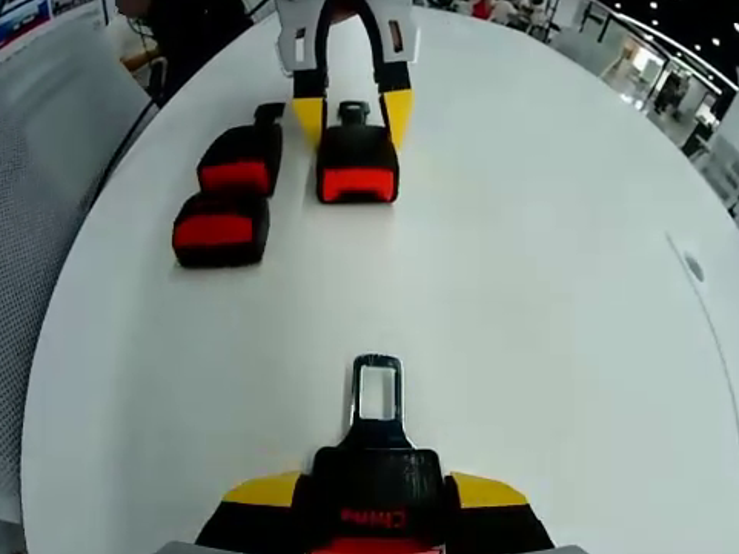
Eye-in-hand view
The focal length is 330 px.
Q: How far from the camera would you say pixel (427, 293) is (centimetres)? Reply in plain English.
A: Along the camera's viewing axis, pixel (427, 293) is 17.9 cm out.
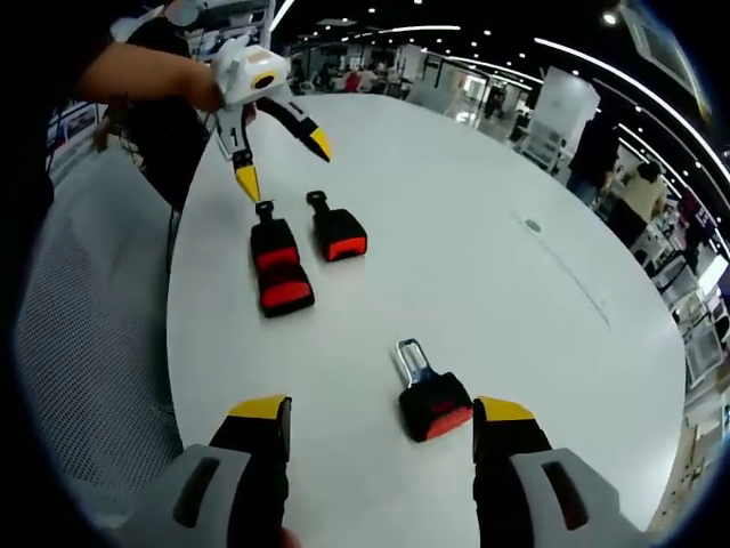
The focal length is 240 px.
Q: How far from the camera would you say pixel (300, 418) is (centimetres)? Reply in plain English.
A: Along the camera's viewing axis, pixel (300, 418) is 16.8 cm out.
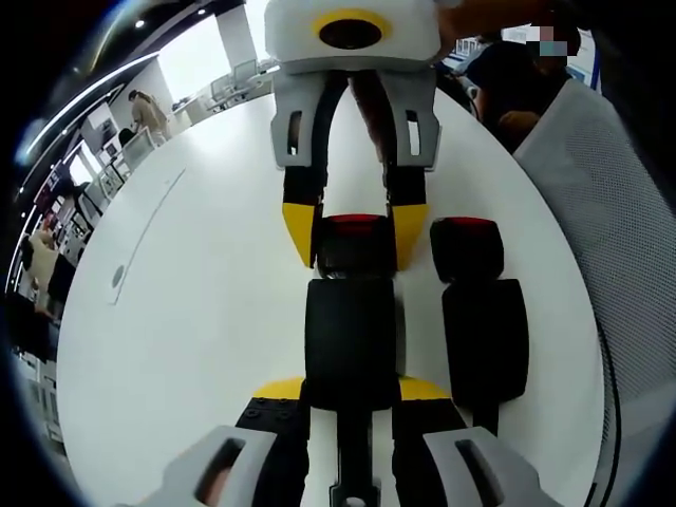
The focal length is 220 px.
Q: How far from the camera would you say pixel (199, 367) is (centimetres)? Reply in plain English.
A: Along the camera's viewing axis, pixel (199, 367) is 14.1 cm out.
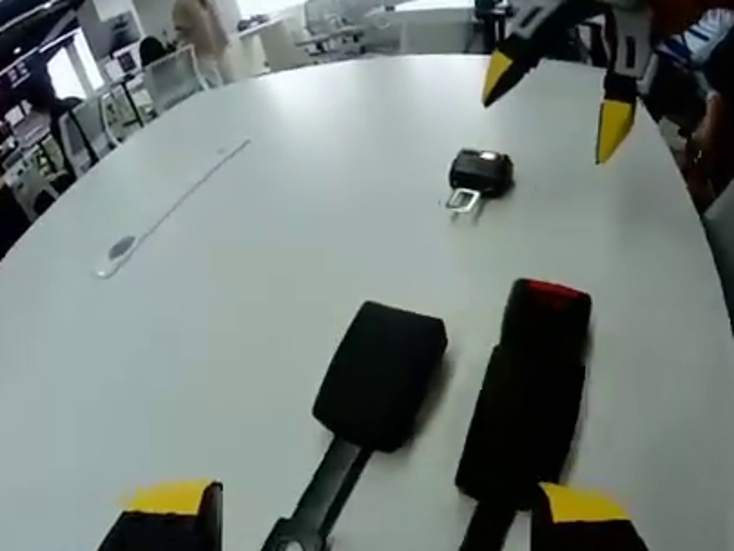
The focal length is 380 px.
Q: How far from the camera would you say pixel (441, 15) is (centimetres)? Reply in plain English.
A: Along the camera's viewing axis, pixel (441, 15) is 186.2 cm out.
